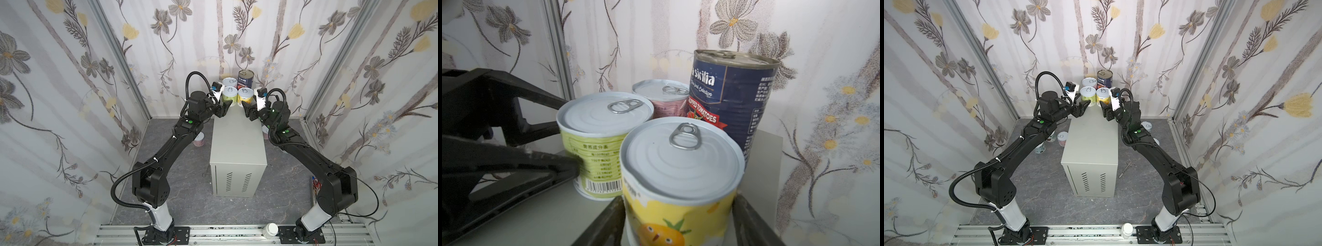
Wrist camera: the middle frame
Could you tell me the side and height adjustment to line the gripper up with the yellow can at (x=680, y=164)?
right by 0.003 m, up by 0.023 m

How far forward along the approach axis does the yellow can at (x=680, y=164) sit relative to the gripper's fingertips?
around 0.007 m

